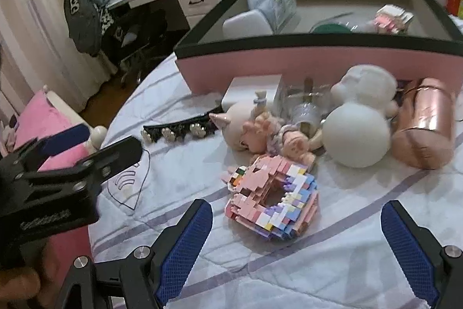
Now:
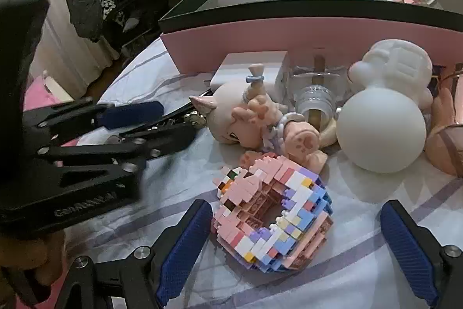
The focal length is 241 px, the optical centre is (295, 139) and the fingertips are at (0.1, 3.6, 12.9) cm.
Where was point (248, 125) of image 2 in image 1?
[256, 135]
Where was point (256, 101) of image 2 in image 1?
[261, 117]
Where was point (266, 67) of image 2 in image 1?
[267, 90]
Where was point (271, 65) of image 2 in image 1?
[270, 88]
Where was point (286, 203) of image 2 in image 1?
[288, 187]
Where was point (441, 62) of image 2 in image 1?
[409, 77]
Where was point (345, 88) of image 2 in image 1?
[329, 102]
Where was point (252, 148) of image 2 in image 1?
[258, 152]
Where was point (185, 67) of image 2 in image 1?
[196, 88]
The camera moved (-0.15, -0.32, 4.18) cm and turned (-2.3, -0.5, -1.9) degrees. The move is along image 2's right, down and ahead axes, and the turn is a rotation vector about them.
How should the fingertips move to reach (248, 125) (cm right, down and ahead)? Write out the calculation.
Match in image 1: (256, 135)
Lens distortion: small
Corrected for the turn = (256, 135) rotated by (2.3, 0.5, 1.9) degrees = (258, 124)
Parallax in x = 258 - 248 = 10 px
Pixels from centre = 258 - 295 = -37 px
Depth = (focal length * move right - pixels from centre * move ahead) / parallax = (241 * (-0.15) - (-37) * 4.18) / 10 = (-36.15 - (-154.66)) / 10 = 118.51 / 10 = 11.9 cm
Right of the camera = (x - centre x) * depth / focal length = (248 - 295) * 11.9 / 241 = -2.3 cm
Down from the camera = (y - centre y) * depth / focal length = (125 - 139) * 11.9 / 241 = -0.7 cm
Offset = (right, down, depth) - fingertips = (-2.3, -0.7, 11.9) - (0.1, 3.6, 12.9) = (-2.4, -4.3, -1.0) cm
Between the fingers? no
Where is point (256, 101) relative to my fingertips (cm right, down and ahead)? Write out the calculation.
Match in image 1: (261, 117)
Lens distortion: small
Corrected for the turn = (261, 117) rotated by (2.3, 0.5, 1.9) degrees = (264, 106)
Parallax in x = 264 - 256 = 8 px, too small to triangulate
Depth by eye: about 11.3 cm
Right of the camera = (x - centre x) * depth / focal length = (256 - 295) * 11.3 / 241 = -1.8 cm
Down from the camera = (y - centre y) * depth / focal length = (101 - 139) * 11.3 / 241 = -1.8 cm
Offset = (right, down, depth) - fingertips = (-1.8, -1.8, 11.3) - (0.1, 3.6, 12.9) = (-1.9, -5.4, -1.6) cm
Between the fingers? no
